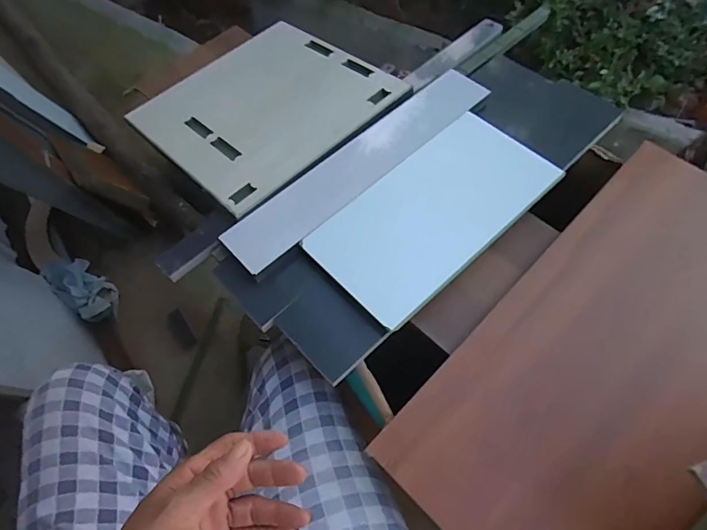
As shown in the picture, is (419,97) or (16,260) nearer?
(419,97)

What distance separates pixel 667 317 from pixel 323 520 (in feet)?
1.325

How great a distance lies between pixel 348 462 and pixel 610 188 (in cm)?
44.9

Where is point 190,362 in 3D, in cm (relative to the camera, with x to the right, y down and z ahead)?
(-38.7, 23.1, 102.0)

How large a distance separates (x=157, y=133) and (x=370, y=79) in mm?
313

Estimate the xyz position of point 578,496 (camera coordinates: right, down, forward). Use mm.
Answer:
(201, 208, 413)

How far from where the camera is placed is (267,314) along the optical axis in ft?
1.558

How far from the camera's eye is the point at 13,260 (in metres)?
0.998

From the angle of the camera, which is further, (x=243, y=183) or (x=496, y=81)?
(x=496, y=81)

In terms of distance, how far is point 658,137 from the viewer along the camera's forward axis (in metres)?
1.403

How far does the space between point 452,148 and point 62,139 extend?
41.30 inches

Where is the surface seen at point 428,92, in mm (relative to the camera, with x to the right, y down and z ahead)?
(103, -240, 624)

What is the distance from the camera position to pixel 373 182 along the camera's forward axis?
0.546 meters

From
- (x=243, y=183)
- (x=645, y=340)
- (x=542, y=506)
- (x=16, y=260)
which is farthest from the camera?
(x=16, y=260)

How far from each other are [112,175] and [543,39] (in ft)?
4.235

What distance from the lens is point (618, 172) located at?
0.581m

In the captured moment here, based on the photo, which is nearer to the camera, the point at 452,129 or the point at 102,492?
the point at 102,492

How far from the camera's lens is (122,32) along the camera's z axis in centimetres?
140.2

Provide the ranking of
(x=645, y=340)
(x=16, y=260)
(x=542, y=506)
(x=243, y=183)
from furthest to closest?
(x=16, y=260) > (x=243, y=183) > (x=645, y=340) > (x=542, y=506)

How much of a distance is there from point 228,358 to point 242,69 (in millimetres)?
639

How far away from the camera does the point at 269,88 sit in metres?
0.648

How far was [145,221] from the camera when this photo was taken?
1.133 m

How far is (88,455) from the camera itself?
438mm
